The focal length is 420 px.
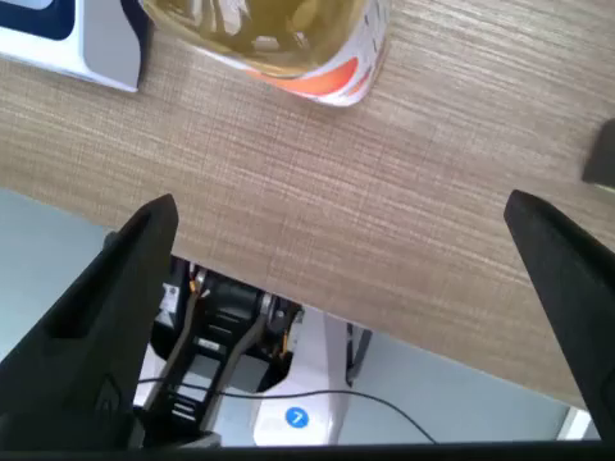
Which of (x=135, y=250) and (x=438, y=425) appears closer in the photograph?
(x=135, y=250)

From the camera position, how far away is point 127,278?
0.09m

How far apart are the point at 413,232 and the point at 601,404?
0.533 feet

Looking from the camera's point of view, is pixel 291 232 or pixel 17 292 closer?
pixel 291 232

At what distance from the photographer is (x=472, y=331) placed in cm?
24.2

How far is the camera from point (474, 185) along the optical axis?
0.751 ft

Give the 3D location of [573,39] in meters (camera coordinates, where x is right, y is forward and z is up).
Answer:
(0.134, 0.209, 0.096)

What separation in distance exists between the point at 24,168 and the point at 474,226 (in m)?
0.30

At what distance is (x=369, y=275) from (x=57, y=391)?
0.660 ft

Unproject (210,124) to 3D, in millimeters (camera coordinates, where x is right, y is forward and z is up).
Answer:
(-59, 254, 65)

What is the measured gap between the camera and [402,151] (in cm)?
23.4

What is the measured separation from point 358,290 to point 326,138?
92 millimetres

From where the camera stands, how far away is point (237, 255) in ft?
0.87

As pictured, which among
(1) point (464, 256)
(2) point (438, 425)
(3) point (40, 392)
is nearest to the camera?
(3) point (40, 392)

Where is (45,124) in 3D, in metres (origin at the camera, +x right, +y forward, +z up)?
(-0.175, 0.276, 0.071)

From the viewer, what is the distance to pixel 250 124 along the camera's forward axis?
0.25 m

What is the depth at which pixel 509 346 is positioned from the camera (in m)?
0.24

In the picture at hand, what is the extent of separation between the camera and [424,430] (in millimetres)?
1046

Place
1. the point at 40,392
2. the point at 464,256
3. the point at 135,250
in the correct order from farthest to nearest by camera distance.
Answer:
the point at 464,256 → the point at 135,250 → the point at 40,392

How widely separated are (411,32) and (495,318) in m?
0.17

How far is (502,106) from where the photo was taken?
0.22 m

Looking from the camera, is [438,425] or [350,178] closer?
[350,178]

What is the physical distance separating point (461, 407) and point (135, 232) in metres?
1.10
